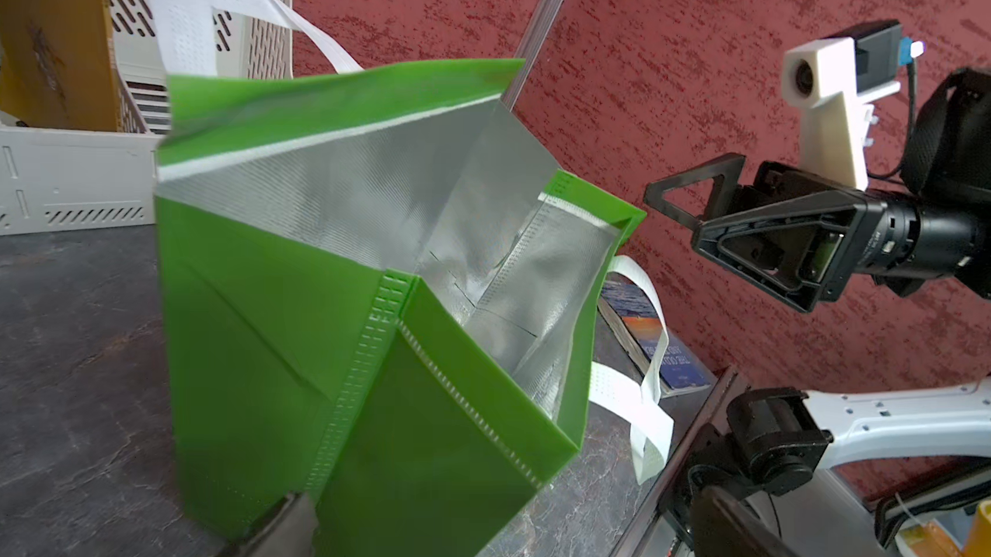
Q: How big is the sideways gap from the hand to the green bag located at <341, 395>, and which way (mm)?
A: Left: 63 millimetres
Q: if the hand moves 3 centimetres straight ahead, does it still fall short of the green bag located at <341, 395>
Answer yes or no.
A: Yes
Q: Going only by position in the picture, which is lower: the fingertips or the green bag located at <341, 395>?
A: The fingertips
